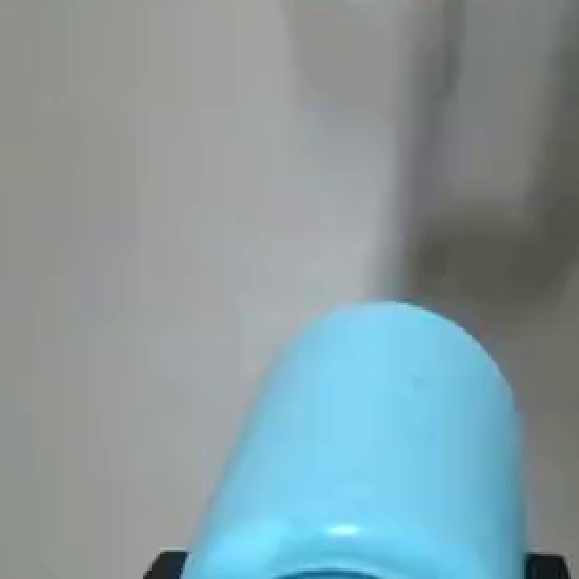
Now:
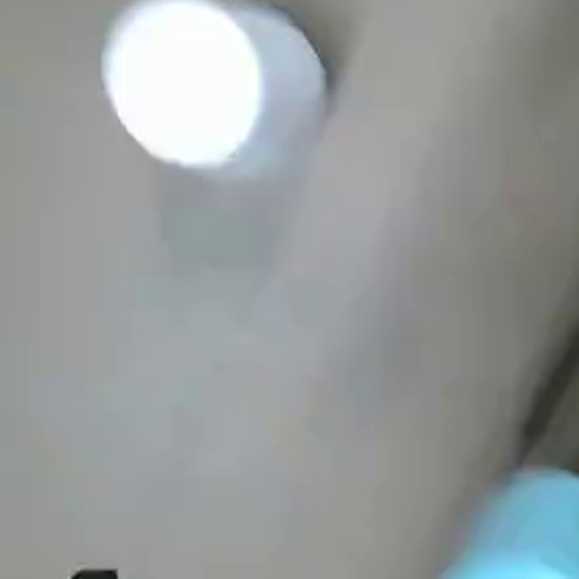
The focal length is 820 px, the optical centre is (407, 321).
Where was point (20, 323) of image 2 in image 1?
[156, 256]
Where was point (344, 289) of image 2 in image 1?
[540, 110]
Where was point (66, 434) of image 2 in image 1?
[237, 381]
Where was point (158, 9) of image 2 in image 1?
out of view
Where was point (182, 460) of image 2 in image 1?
hidden
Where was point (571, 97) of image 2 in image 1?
out of view
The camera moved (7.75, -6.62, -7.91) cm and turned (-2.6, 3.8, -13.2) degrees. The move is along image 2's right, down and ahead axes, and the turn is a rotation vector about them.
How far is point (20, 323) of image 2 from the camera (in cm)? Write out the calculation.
Match in image 1: (156, 256)
Lens distortion: small
Corrected for the turn = (156, 256) rotated by (2.6, -3.8, 13.2) degrees = (121, 153)
Disparity in y = 153 - 323 = -170 px
Pixels from centre = 153 - 321 = -168 px
Depth = (focal length * move down - pixels from centre * move ahead) / disparity = (820 * (-6.62) - (-168) * (-7.91)) / (-170) = (-5428.4 - 1328.88) / (-170) = -6757.28 / (-170) = 39.7 cm
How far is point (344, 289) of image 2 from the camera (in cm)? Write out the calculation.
Match in image 1: (540, 110)
Lens distortion: small
Corrected for the turn = (540, 110) rotated by (2.6, -3.8, 13.2) degrees = (535, 103)
Disparity in x = 535 - 344 = 191 px
Pixels from centre = 535 - 407 = 128 px
Depth = (focal length * move right - pixels from centre * move ahead) / disparity = (820 * 7.75 - 128 * (-7.91)) / 191 = (6355 - (-1012.48)) / 191 = 7367.48 / 191 = 38.6 cm
